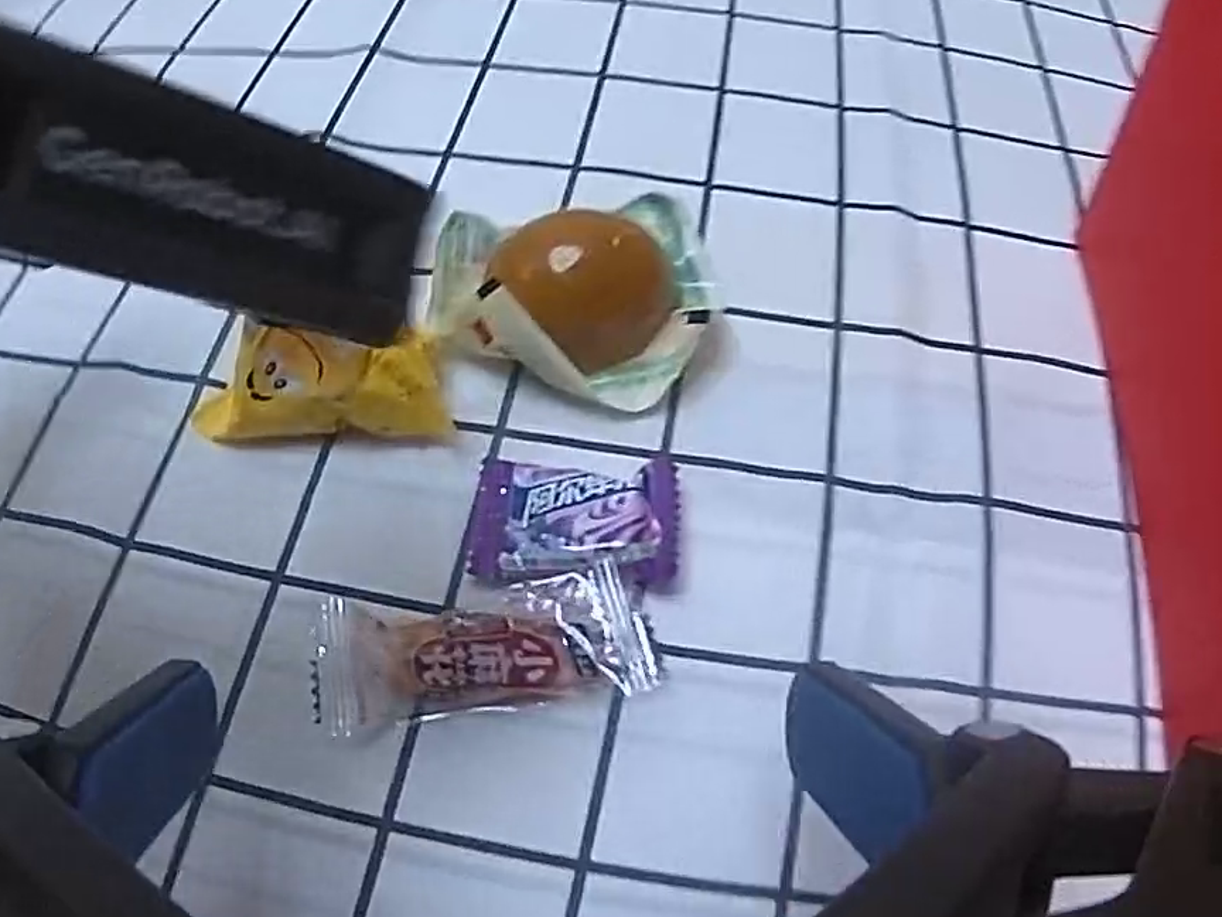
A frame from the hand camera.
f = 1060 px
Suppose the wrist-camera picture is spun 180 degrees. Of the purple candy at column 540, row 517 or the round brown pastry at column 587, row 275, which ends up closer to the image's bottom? The round brown pastry
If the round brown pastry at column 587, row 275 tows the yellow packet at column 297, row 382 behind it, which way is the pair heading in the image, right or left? Right
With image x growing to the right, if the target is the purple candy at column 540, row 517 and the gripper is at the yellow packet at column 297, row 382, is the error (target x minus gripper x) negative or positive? Positive
